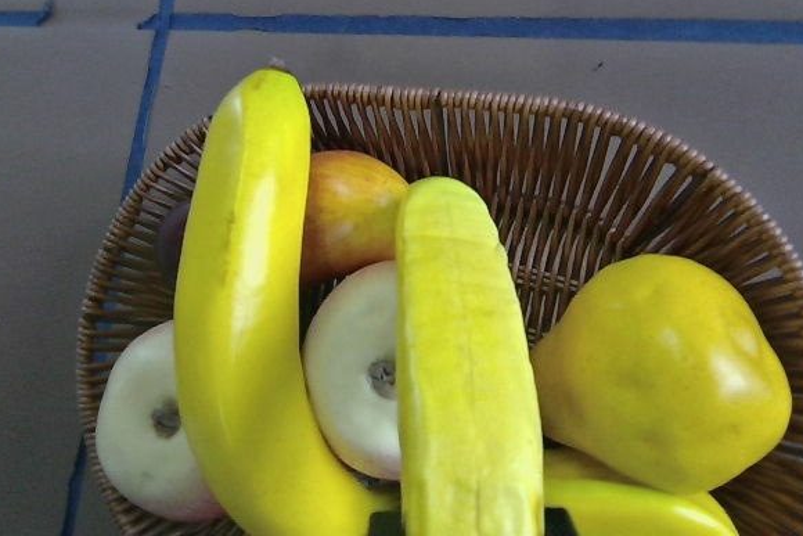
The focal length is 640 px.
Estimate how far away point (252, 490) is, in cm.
20.0
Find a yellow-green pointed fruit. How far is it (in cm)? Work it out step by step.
Pixel: (465, 382)
Endpoints: (396, 360), (527, 354)
Apparent size = sqrt((527 - 396)^2 + (360 - 354)^2) = 131 px
Actual size ≈ 2.7 cm
Depth = focal length * actual size / apparent size = 640 * 2.7 / 131 = 13.2 cm
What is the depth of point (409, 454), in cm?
12.0
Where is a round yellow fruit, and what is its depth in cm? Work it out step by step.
Pixel: (662, 377)
Endpoints: (619, 470), (716, 273)
Apparent size = sqrt((716 - 619)^2 + (470 - 273)^2) = 220 px
Actual size ≈ 7.1 cm
Depth = focal length * actual size / apparent size = 640 * 7.1 / 220 = 20.7 cm
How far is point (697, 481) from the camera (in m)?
0.20
